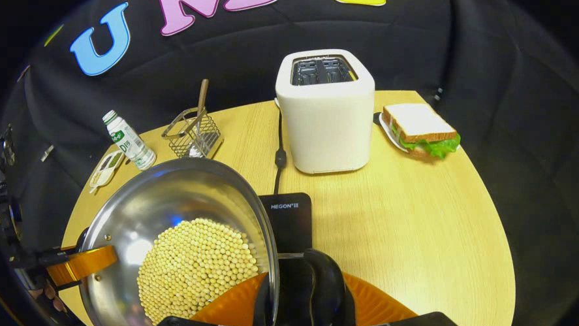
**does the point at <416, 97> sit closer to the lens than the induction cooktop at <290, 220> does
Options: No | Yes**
No

